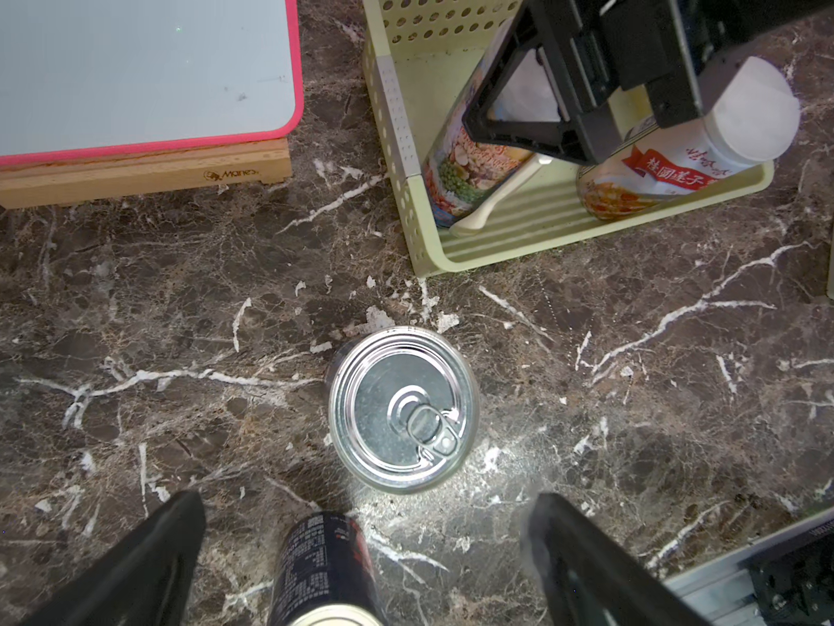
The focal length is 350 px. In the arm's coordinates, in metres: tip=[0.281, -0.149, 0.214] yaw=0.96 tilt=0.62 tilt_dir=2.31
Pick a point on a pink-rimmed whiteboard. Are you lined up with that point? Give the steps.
Pink-rimmed whiteboard: at (11, 81)
Where the gripper would land, going straight down: (339, 438)
Error right in the image ≈ -0.178 m
Error up in the image ≈ 0.177 m
Image right, in the arm's axes = (cos(yaw), sin(yaw)) = (cos(0.96), sin(0.96)) = (0.574, 0.819)
Image up, in the arm's axes = (-sin(yaw), cos(yaw)) = (-0.819, 0.574)
Move = error right × image right + error up × image up = -0.178 × (0.574, 0.819) + 0.177 × (-0.819, 0.574) = (-0.247, -0.044) m
Target = tip + move = (0.281, -0.149) + (-0.247, -0.044) = (0.034, -0.193) m
Distance to move = √((-0.247)² + (-0.044)²) = 0.251 m
Lined up (within 0.02 m)? 0.251 ≥ 0.02, so no
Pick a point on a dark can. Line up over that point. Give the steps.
Dark can: at (323, 581)
Where the gripper would land, going straight down: (339, 438)
Error right in the image ≈ -0.007 m
Error up in the image ≈ -0.078 m
Image right, in the arm's axes = (cos(yaw), sin(yaw)) = (cos(0.96), sin(0.96)) = (0.574, 0.819)
Image up, in the arm's axes = (-sin(yaw), cos(yaw)) = (-0.819, 0.574)
Move = error right × image right + error up × image up = -0.007 × (0.574, 0.819) + (-0.078) × (-0.819, 0.574) = (0.060, -0.051) m
Target = tip + move = (0.281, -0.149) + (0.060, -0.051) = (0.341, -0.200) m
Distance to move = √(0.060² + (-0.051)²) = 0.079 m
Lined up to begin with (within 0.02 m)? 0.079 ≥ 0.02, so no
